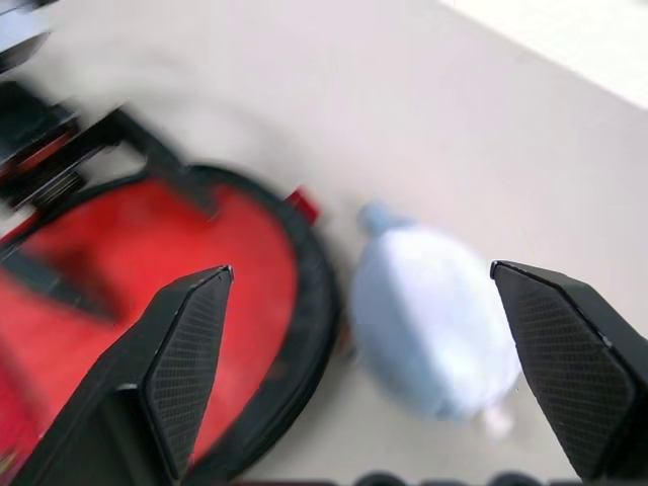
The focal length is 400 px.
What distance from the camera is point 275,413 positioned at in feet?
0.593

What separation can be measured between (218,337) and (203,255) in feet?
0.444

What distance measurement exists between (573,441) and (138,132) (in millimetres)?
222

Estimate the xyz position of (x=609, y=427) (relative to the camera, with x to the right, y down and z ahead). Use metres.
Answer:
(0.046, 0.029, 0.062)

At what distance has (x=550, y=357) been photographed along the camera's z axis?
7.9 cm

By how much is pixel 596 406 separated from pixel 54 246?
0.794ft

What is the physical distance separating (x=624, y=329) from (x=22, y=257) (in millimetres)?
239

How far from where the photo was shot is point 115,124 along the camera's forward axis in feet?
0.697

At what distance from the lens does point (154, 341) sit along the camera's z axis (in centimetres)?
6.6

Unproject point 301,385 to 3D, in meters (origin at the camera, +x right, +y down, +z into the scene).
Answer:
(-0.008, 0.066, 0.187)

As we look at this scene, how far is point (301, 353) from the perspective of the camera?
19.4 centimetres

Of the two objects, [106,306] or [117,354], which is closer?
[117,354]

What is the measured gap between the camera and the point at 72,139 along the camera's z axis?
0.197 meters

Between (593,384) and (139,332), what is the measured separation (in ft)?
0.253

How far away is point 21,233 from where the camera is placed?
20.9cm

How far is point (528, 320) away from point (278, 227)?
6.36 inches

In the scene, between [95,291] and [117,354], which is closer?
[117,354]

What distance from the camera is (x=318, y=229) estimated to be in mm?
262

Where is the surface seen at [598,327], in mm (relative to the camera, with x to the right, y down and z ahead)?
(47, 14, 67)

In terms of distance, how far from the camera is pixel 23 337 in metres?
0.199

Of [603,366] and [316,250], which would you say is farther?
[316,250]
